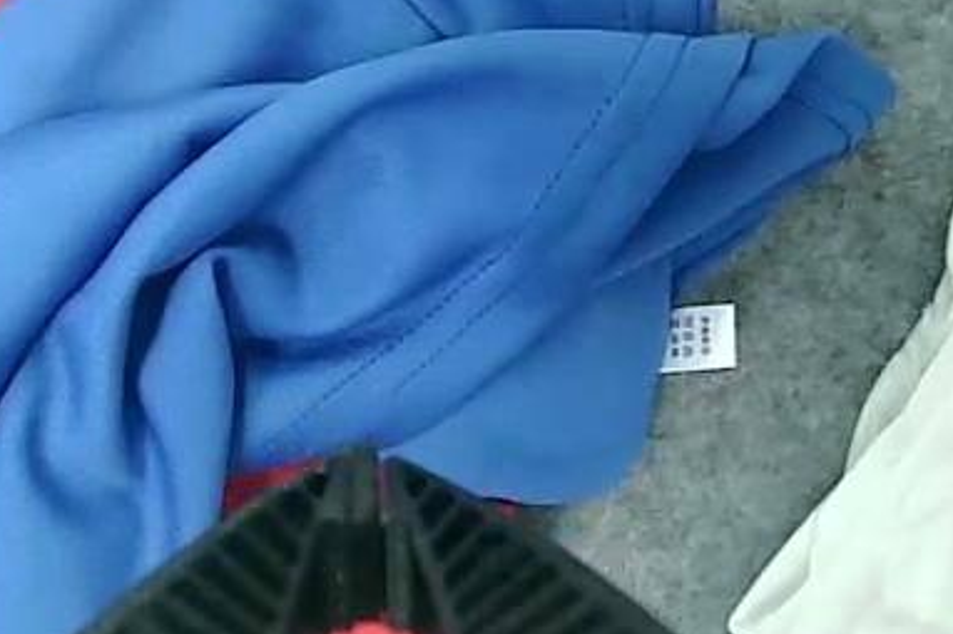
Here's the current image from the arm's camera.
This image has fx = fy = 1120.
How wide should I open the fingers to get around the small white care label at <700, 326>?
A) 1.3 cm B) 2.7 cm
A) 1.3 cm
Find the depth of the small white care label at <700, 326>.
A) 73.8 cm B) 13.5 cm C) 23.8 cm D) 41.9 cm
C) 23.8 cm
